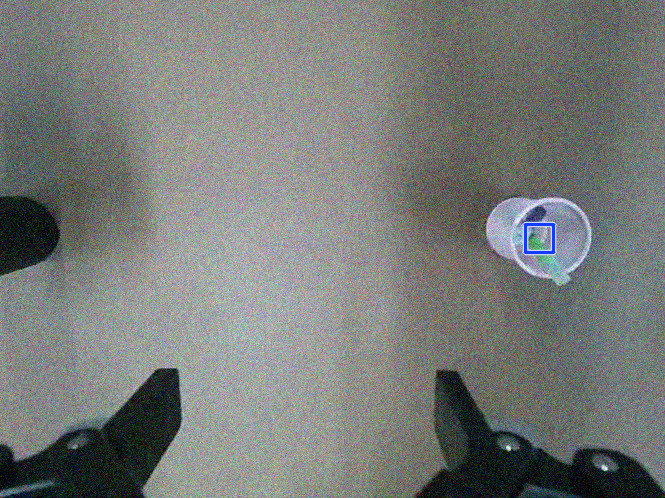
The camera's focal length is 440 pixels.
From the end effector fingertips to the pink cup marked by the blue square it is 0.43 meters.
